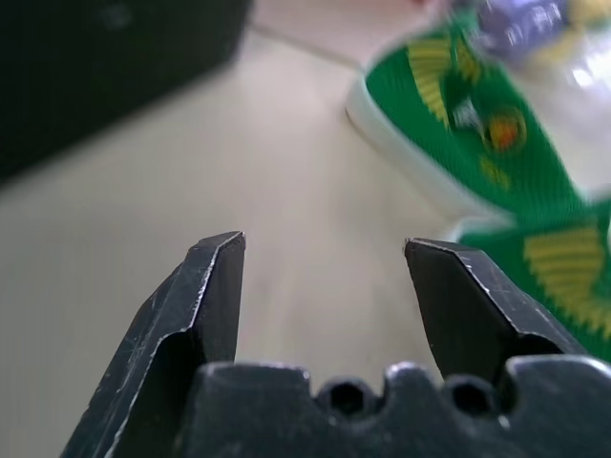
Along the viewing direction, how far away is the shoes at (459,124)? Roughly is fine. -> 22 cm
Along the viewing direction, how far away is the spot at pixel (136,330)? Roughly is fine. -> 6 cm
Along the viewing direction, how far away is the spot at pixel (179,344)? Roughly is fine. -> 6 cm
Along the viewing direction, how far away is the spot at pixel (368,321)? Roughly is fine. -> 16 cm
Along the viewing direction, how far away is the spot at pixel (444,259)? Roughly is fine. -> 8 cm
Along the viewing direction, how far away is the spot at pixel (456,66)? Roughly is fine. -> 21 cm
